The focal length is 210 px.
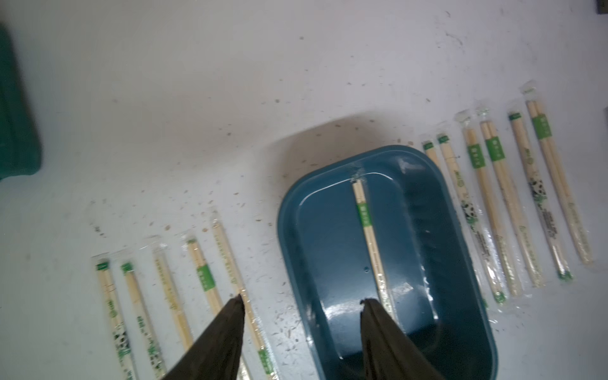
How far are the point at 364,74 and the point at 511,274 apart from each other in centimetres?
29.2

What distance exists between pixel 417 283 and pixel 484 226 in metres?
0.106

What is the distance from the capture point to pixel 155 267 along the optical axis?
0.256 meters

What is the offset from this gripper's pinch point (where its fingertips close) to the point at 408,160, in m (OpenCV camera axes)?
(0.104, -0.076, 0.116)

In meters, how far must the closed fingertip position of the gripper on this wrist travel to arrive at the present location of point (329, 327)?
0.190

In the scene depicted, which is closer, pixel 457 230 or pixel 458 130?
pixel 457 230

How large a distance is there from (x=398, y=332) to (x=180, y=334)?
0.923ft

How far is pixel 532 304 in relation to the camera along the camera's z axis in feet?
0.857

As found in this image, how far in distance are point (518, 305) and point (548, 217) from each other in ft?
0.353

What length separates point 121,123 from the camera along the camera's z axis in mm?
257

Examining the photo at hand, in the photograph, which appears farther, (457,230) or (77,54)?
(77,54)

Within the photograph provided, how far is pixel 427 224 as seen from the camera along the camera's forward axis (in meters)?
0.236

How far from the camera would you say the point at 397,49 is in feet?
0.867

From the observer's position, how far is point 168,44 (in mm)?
260

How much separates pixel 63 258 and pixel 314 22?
15.93 inches

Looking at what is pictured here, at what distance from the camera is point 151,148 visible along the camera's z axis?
257 mm

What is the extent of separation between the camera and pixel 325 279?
253 millimetres

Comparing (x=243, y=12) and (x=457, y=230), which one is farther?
(x=243, y=12)

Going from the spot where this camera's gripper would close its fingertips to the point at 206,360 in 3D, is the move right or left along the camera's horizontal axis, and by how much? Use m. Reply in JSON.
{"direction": "left", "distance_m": 0.028}

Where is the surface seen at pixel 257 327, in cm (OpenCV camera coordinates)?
(-5.4, 15.6, 25.6)

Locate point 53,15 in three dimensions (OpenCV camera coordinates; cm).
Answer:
(-30.3, -19.6, 25.7)

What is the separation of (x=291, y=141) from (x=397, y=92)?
142 mm

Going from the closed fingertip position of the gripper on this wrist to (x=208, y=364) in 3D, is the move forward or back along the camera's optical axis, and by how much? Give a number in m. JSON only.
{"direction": "back", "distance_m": 0.032}

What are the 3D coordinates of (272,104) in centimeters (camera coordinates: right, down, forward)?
(-3.7, -9.7, 26.0)

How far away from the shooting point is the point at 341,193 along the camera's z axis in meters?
0.255
